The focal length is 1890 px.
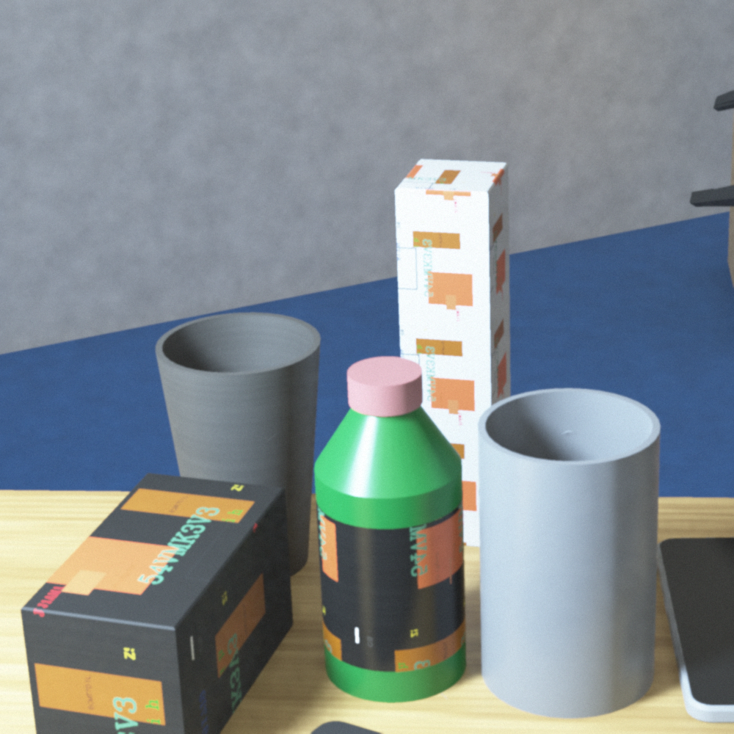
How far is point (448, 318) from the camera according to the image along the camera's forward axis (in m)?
0.858

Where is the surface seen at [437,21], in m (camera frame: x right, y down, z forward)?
(0.132, -0.649, 3.560)

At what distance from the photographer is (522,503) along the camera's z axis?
73.4 cm

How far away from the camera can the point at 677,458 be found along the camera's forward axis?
292.2cm

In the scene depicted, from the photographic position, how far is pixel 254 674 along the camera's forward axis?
0.797 m

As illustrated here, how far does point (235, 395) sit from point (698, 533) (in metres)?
0.239

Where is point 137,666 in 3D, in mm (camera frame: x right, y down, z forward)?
(-87, 114, 721)

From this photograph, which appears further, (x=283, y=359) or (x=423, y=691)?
(x=283, y=359)

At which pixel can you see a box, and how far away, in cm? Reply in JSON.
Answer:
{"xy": [456, 300], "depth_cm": 85.3}

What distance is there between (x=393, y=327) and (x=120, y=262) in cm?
51.4

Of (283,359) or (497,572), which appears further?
(283,359)

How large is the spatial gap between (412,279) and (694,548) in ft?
0.594

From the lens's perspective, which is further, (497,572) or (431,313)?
(431,313)

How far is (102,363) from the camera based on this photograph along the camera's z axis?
3.362m

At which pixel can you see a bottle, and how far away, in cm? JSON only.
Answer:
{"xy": [391, 542], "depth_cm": 75.1}

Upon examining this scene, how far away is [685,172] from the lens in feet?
12.866

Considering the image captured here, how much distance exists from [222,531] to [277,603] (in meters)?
0.056

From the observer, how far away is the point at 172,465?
2967 mm

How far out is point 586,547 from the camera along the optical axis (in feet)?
2.411
